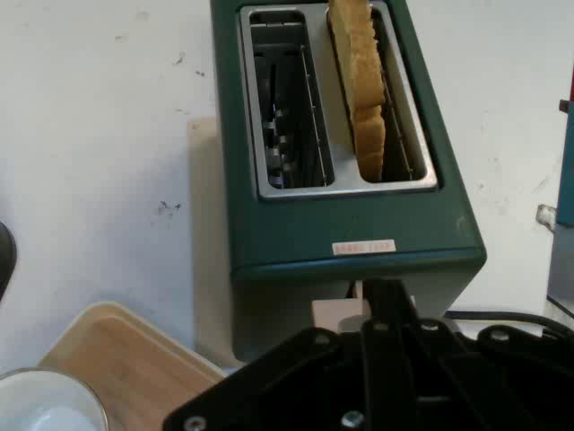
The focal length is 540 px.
Which one's further back, the surface at (322, 90) or the surface at (491, 127)?
The surface at (491, 127).
How far does the surface at (211, 332) lie from the point of view of this shot?
413 mm.
Work out how far the surface at (306, 220) is from the camera's viewpoint.
268 mm.
does the surface at (16, 225) sit further than 900 mm away from the lens
Nope.
